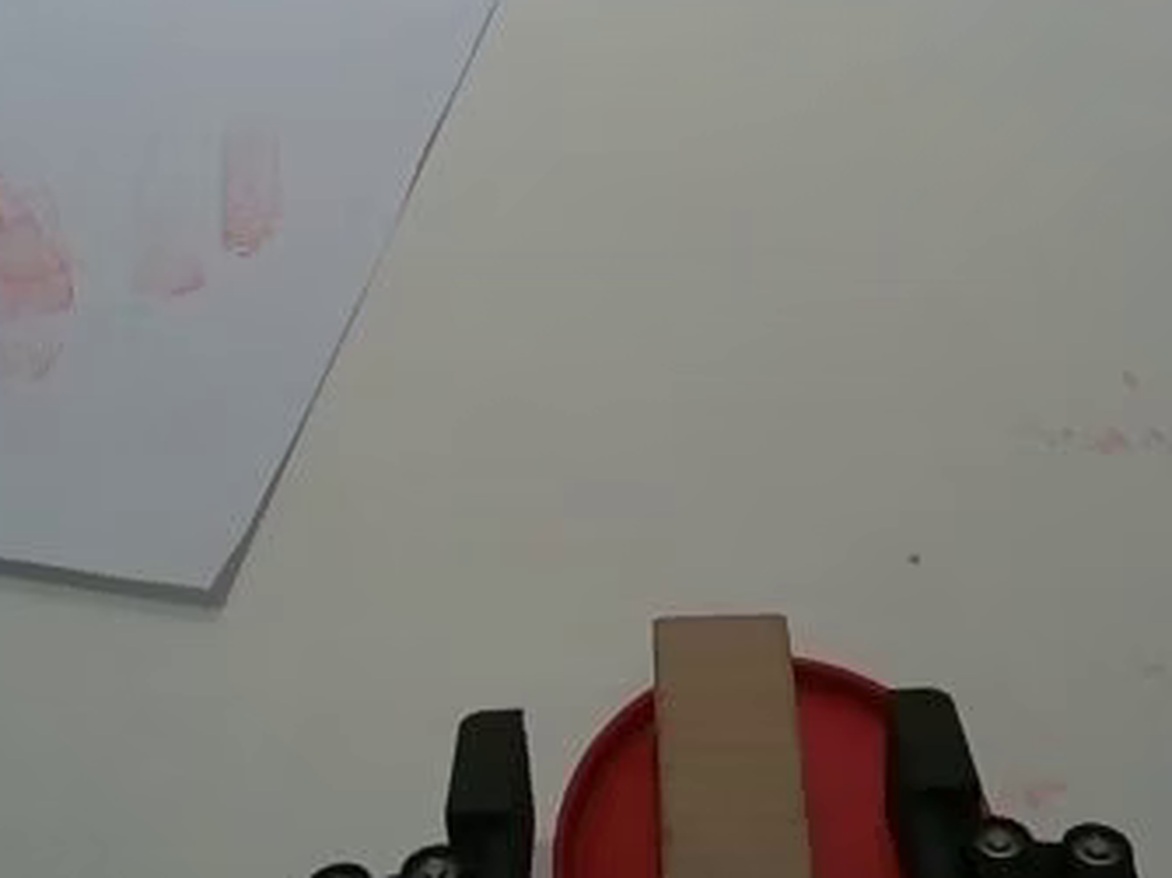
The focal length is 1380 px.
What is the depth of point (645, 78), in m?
0.329
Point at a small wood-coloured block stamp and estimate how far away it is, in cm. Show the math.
Pixel: (725, 865)
Endpoints: (661, 826), (808, 820)
Span in pixels = sqrt((808 - 661)**2 + (826 - 820)**2) = 147 px
Physical span ~ 1.7 cm
Distance from the camera = focal length * physical span / span in pixels = 1380 * 1.7 / 147 = 16.0 cm
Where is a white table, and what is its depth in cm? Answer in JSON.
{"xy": [1058, 257], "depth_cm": 29.6}
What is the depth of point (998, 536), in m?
0.247
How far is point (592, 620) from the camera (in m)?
0.232
